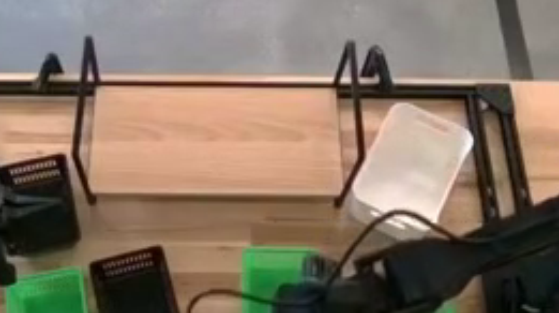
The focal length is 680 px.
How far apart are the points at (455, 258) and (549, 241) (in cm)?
9.0
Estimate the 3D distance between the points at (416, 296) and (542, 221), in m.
0.143
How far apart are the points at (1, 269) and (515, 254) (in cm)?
58.0
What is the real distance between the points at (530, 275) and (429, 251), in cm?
26.7
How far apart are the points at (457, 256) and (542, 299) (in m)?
0.262
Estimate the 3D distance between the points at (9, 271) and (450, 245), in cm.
51.5
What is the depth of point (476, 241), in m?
0.699
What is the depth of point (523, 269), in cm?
91.4
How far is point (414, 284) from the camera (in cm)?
71.3
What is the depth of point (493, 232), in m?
0.692
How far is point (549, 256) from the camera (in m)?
0.872
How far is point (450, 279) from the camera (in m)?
0.700
